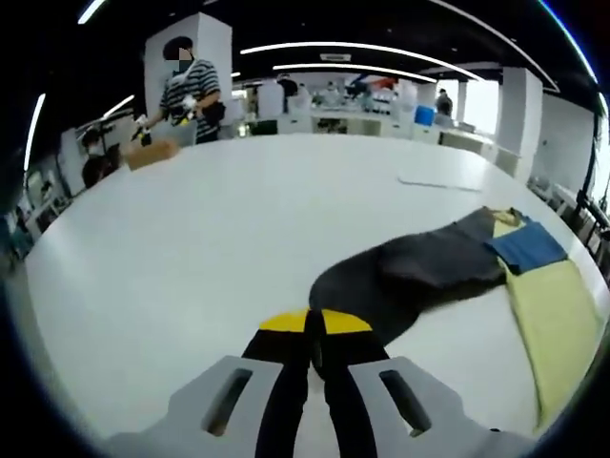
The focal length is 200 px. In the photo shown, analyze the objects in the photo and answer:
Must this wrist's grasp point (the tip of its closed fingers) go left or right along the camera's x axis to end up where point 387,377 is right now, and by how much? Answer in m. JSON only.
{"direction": "right", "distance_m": 0.028}

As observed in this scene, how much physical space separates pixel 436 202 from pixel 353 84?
5916 millimetres

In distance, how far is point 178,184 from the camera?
515 mm

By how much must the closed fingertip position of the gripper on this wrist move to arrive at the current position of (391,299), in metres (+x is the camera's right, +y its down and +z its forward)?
(0.081, 0.023, 0.060)

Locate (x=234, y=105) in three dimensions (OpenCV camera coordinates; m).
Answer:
(-0.957, -1.466, 2.018)

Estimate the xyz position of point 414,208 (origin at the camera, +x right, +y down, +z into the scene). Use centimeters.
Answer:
(18.7, -3.3, 34.4)

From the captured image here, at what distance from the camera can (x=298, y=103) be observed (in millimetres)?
1988

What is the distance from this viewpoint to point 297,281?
0.224 metres

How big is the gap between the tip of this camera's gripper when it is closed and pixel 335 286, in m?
0.073

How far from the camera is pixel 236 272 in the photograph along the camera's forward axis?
0.777 ft

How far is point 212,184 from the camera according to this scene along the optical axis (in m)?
0.484

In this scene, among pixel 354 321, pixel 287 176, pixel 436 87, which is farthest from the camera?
pixel 436 87

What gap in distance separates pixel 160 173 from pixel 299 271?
788 millimetres

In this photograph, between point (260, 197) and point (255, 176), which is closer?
point (260, 197)

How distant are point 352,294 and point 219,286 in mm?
152

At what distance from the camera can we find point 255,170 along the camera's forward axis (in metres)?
0.542

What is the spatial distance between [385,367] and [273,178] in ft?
1.554

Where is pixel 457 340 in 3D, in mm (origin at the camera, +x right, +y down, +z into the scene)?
(142, 113, 139)

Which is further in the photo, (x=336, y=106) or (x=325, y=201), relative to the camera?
(x=336, y=106)

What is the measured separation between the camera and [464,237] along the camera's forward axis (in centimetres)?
25.9

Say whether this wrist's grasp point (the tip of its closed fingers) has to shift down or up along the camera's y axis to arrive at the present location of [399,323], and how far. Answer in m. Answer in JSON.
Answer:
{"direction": "down", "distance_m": 0.043}

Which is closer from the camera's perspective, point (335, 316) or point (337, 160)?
point (335, 316)

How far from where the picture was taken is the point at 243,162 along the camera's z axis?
1.999 ft

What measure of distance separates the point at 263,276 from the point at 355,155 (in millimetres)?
535

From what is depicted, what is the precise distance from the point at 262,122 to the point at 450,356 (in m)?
2.538

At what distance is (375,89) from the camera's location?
460.2 cm

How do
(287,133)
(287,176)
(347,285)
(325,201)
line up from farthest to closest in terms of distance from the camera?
(287,133)
(287,176)
(325,201)
(347,285)
